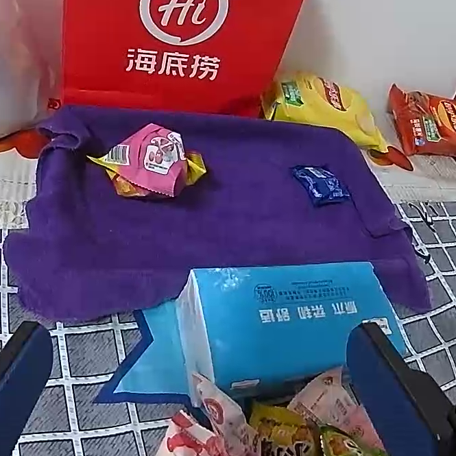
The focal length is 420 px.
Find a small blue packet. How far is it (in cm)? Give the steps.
Pixel: (319, 184)
Edges: (300, 166), (338, 203)
Span in pixels = sqrt((338 - 300)**2 + (203 - 166)**2) = 53 px
Actual span ~ 5.9 cm
Distance = focal length * actual span / span in pixels = 420 * 5.9 / 53 = 46.8 cm
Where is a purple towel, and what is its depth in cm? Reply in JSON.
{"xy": [208, 232], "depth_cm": 38.1}
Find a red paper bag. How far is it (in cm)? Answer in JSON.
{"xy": [187, 5], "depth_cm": 36.1}
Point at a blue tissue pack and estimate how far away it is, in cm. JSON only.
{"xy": [283, 326], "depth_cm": 26.7}
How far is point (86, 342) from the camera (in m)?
0.287
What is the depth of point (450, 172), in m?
0.579
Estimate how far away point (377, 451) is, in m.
0.228
